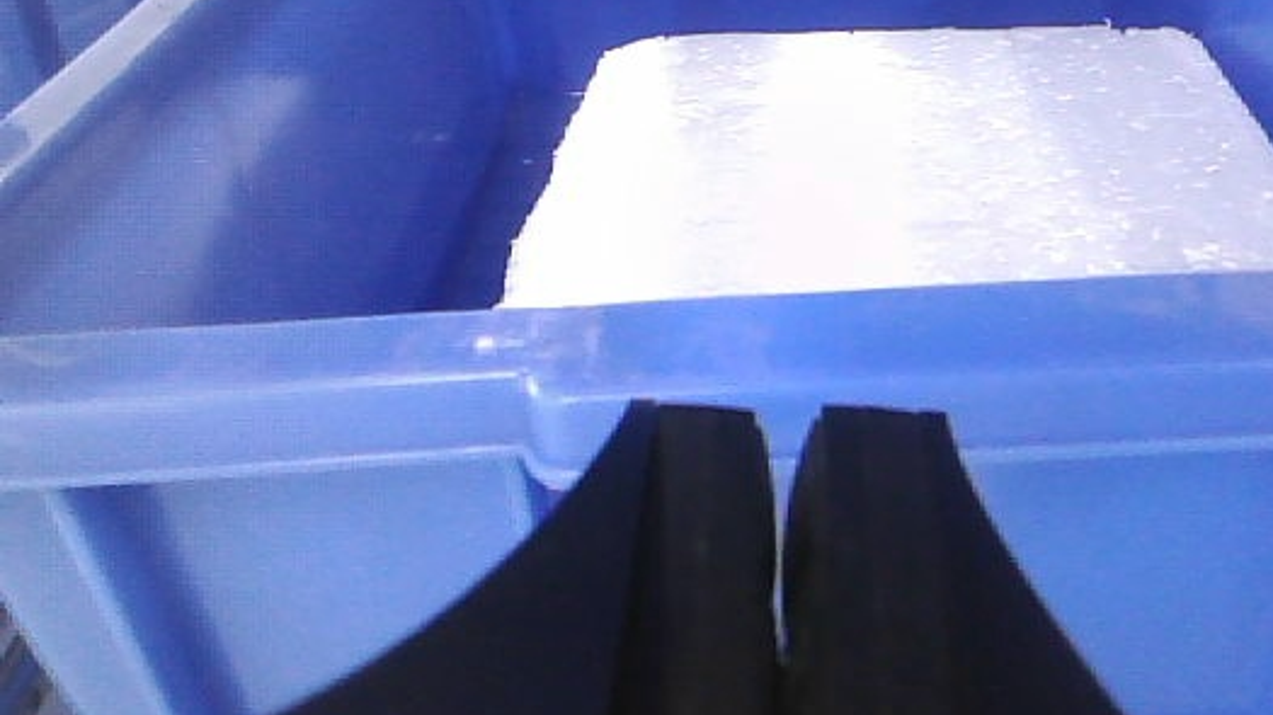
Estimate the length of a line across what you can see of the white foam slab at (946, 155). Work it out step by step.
True size ≈ 23.8 cm
Endpoints: (552, 175), (1269, 140)
Size in the image = √((1269 - 552)² + (175 - 140)²) = 718 px
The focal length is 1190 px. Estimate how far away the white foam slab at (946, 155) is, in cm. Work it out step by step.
Distance from the camera = focal length × true size / size in the image = 1190 × 23.8 / 718 = 39.4 cm
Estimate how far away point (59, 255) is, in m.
0.218
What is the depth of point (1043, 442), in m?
0.155
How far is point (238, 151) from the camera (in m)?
0.295
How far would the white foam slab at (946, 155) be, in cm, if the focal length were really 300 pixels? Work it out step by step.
Distance from the camera = focal length × true size / size in the image = 300 × 23.8 / 718 = 9.9 cm
